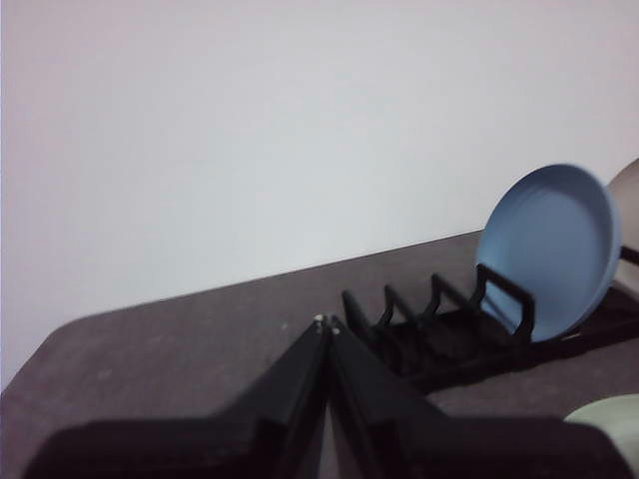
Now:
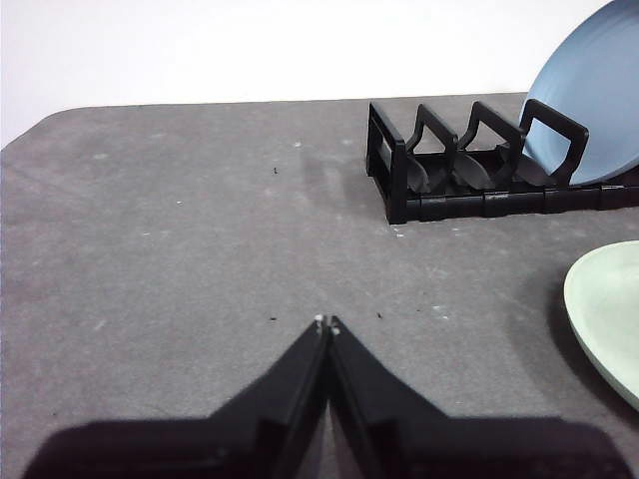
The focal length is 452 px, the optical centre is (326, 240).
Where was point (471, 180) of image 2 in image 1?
[445, 349]
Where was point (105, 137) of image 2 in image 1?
[107, 349]
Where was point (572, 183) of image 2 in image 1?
[533, 340]
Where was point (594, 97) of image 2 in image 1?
[533, 255]
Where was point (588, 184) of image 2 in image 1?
[548, 339]
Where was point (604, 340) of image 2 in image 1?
out of view
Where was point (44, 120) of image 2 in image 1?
[49, 338]
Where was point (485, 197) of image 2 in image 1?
[460, 366]
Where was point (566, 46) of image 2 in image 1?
[499, 213]
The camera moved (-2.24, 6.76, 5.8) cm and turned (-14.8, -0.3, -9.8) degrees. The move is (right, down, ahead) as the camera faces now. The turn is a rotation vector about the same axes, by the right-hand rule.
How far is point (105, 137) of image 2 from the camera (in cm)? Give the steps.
Same point in image 1: (107, 349)
Lens distortion: small
Without the rotation = (107, 349) rotated by (14.8, 0.3, 9.8) degrees = (109, 193)
Disparity in y = 193 − 137 = 56 px
Pixels from centre = 193 − 240 = -47 px
Depth = (focal length × move down − pixels from centre × move ahead) / disparity = (452 × 6.76 − (-47) × 5.8) / 56 = (3055.52 − (-272.6)) / 56 = 3328.12 / 56 = 59.4 cm
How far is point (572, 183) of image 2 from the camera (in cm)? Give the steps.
Same point in image 1: (533, 340)
Lens distortion: small
Without the rotation = (533, 340) rotated by (14.8, 0.3, 9.8) degrees = (519, 255)
Disparity in y = 255 − 183 = 72 px
Pixels from centre = 255 − 240 = 15 px
Depth = (focal length × move down − pixels from centre × move ahead) / disparity = (452 × 6.76 − 15 × 5.8) / 72 = (3055.52 − 87) / 72 = 2968.52 / 72 = 41.2 cm
